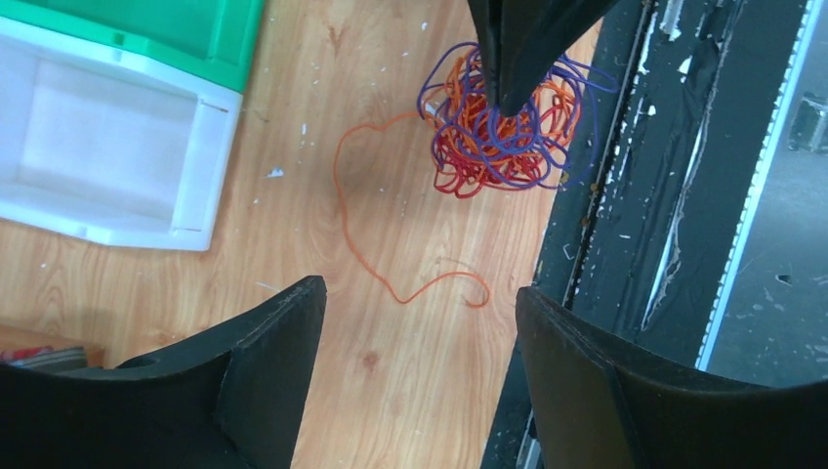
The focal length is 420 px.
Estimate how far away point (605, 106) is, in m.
0.347
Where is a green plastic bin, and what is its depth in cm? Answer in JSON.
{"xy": [193, 34], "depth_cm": 32.8}
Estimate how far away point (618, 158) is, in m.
0.347
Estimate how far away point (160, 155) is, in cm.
33.7
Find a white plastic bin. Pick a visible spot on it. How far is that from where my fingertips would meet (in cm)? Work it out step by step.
Where the fingertips would meet: pixel (419, 291), depth ~ 14.9 cm
White plastic bin: pixel (119, 124), depth ~ 33.4 cm
Ahead = object depth - fingertip depth = 33.4 - 14.9 = 18.5 cm
Right of the fingertips ~ -24.1 cm
Down from the fingertips ~ -11.0 cm
Total distance = sqrt(ahead**2 + right**2 + down**2) = sqrt(18.5**2 + (-24.1)**2 + (-11.0)**2) = 32.3 cm
